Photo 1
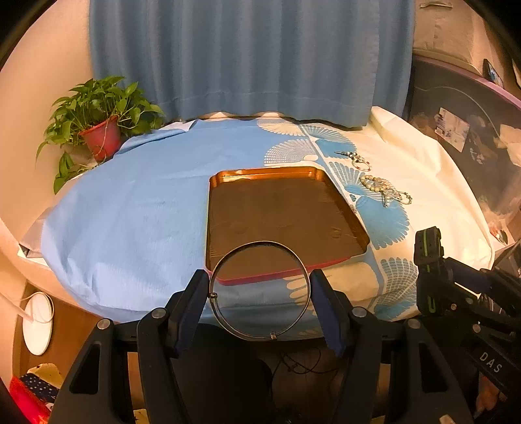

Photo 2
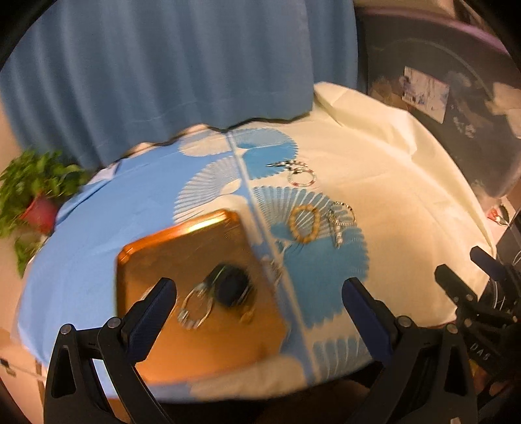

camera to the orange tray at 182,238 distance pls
343 millimeters

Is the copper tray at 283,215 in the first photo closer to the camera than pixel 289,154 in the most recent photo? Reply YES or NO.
YES

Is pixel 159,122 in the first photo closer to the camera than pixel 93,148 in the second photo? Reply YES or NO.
NO

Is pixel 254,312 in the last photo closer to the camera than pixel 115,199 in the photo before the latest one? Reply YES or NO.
YES

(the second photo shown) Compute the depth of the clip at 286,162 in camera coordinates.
442 millimeters

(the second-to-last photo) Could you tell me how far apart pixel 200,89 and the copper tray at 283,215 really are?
601 millimeters

